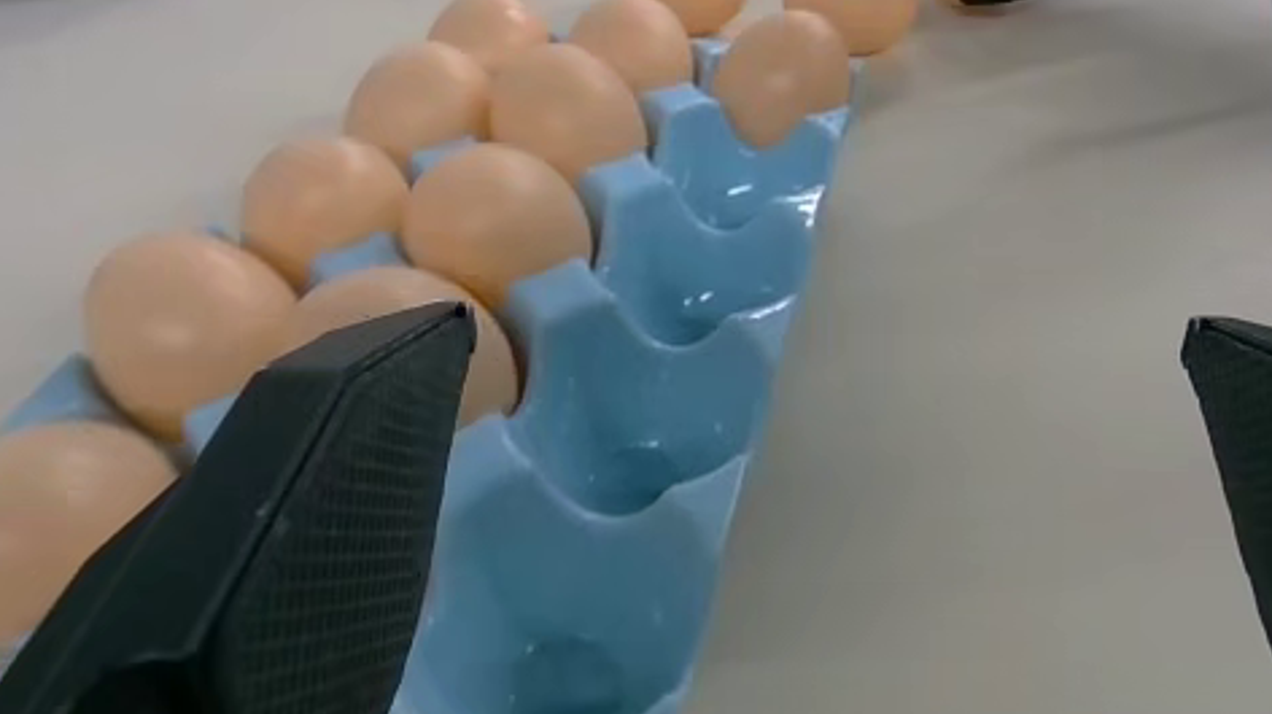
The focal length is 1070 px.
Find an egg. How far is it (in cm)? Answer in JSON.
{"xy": [184, 308], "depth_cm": 21.0}
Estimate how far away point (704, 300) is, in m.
0.252
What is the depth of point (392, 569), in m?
0.081
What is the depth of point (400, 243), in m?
0.242
